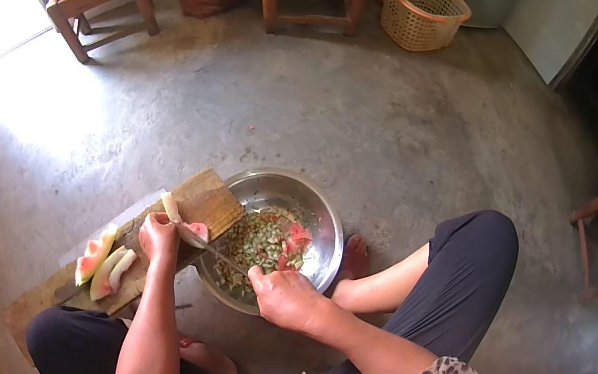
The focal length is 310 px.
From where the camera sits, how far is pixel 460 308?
378 millimetres

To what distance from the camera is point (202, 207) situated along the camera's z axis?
0.591 meters

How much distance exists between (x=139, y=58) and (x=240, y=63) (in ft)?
1.345

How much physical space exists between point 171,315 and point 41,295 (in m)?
0.380

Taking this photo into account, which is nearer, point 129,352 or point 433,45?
point 129,352

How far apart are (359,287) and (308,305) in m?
0.264

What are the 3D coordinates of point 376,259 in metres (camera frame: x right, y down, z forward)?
(0.218, 0.193, 0.819)

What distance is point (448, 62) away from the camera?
1212mm

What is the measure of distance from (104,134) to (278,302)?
852 millimetres

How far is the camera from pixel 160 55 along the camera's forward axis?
1.038m

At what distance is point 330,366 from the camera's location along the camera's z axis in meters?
0.688

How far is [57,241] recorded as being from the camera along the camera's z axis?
71.3 centimetres

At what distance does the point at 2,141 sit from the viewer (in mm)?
818

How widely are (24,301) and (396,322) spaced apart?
0.754 m

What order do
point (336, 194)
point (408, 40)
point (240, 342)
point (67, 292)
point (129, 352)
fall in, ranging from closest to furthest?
point (129, 352)
point (67, 292)
point (240, 342)
point (336, 194)
point (408, 40)

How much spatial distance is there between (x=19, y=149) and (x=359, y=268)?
125.8 centimetres

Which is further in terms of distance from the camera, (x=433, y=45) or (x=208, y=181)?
(x=433, y=45)

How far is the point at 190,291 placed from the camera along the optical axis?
71.9 cm

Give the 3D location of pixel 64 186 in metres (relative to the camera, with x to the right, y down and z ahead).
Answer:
(-0.738, -0.004, 0.779)

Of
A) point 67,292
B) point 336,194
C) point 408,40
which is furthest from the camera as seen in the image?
point 408,40

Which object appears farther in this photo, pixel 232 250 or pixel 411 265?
pixel 232 250

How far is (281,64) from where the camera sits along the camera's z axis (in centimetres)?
106.5

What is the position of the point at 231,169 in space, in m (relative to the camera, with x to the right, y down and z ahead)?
(-0.191, -0.049, 0.867)
